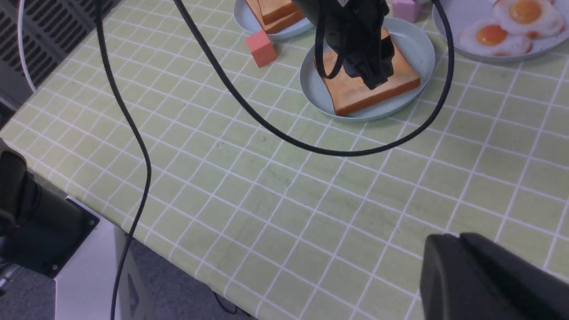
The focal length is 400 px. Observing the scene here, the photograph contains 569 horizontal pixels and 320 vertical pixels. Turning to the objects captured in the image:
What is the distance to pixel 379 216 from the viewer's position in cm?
46.4

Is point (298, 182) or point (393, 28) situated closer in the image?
point (298, 182)

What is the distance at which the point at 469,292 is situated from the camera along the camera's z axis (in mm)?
85

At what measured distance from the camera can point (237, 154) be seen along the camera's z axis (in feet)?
1.88

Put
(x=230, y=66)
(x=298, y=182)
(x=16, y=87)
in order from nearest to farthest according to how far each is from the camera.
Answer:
(x=298, y=182) < (x=230, y=66) < (x=16, y=87)

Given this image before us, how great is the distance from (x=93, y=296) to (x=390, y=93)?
469mm

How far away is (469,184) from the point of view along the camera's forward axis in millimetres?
453

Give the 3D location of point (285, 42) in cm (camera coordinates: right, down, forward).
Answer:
(-1.2, -20.4, 66.0)

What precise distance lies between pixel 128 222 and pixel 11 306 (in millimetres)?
1454

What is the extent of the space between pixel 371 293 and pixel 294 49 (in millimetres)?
399

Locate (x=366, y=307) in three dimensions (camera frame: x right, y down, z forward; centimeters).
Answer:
(7.6, 14.6, 41.9)

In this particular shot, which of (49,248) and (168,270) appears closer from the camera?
(49,248)

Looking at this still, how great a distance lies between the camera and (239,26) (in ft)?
2.27

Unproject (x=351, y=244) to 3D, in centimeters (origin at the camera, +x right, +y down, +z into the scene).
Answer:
(6.6, 8.8, 45.8)

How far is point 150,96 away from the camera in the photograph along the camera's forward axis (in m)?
0.69

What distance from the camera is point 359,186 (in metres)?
0.49

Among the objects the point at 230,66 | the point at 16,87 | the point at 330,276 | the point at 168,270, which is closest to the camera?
the point at 330,276

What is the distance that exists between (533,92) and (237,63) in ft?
1.41

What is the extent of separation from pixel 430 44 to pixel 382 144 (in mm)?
156

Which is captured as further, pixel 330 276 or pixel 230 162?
pixel 230 162

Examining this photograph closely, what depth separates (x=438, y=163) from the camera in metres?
0.48

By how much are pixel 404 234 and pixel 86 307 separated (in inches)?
16.08

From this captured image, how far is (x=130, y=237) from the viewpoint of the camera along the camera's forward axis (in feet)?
1.82
